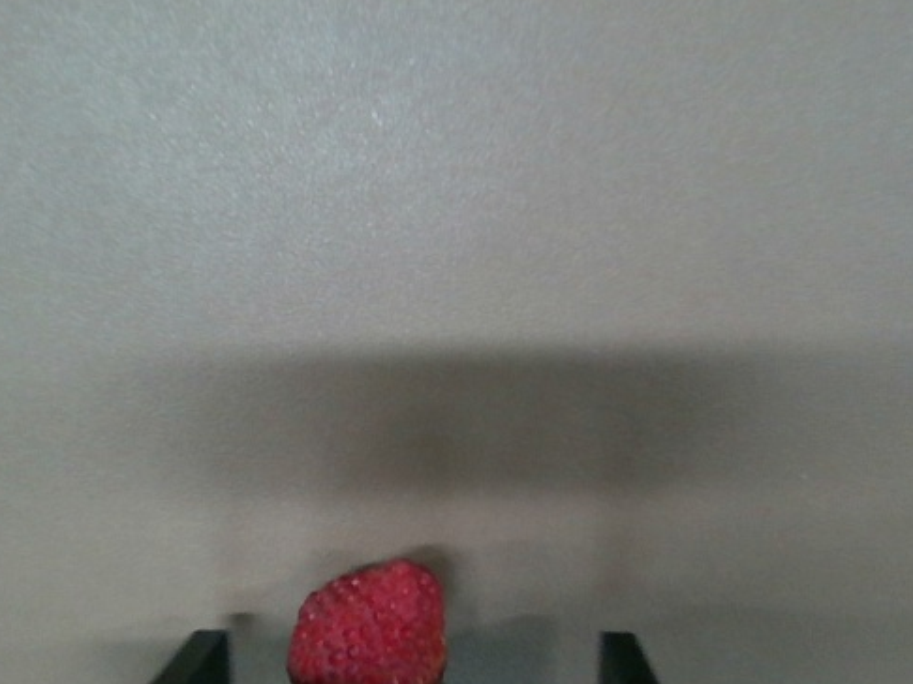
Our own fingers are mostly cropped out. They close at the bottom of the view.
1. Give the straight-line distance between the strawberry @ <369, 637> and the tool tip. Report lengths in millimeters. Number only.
31
